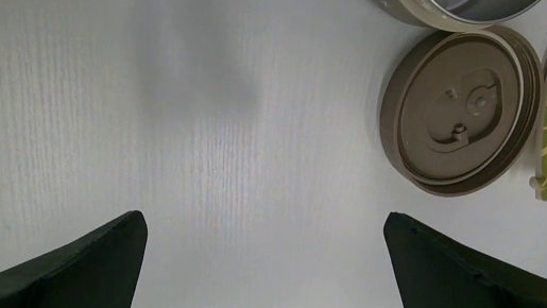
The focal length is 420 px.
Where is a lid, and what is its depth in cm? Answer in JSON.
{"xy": [461, 96], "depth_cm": 28.2}
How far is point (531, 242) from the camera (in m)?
0.36
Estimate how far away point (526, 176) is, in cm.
32.9
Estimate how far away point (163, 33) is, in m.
0.22
